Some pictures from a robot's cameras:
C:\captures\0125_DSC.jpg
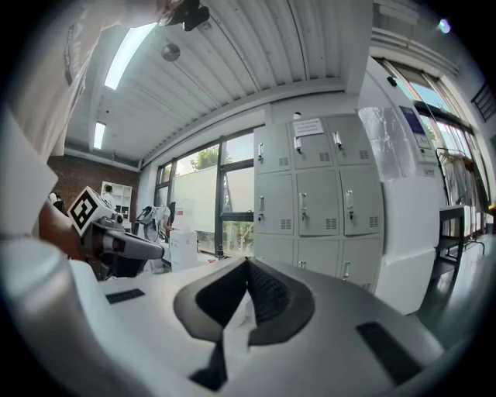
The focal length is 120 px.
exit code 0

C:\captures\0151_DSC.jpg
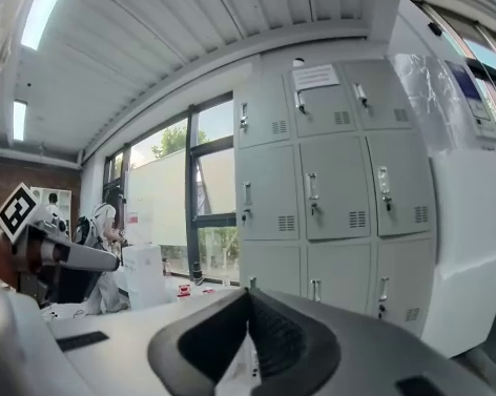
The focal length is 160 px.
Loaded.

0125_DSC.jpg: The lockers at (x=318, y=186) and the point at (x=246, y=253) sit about 1.44 m from each other.
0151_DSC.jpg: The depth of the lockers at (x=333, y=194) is 0.60 m.
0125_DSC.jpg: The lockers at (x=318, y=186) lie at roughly 0.70 m from the camera.
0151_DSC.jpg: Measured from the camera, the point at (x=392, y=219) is 0.49 m away.
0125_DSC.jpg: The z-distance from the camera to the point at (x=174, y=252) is 1.37 m.
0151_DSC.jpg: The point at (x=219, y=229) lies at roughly 1.68 m from the camera.
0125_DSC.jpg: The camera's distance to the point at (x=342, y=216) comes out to 0.62 m.
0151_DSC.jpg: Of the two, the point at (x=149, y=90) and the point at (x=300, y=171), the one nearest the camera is the point at (x=300, y=171).
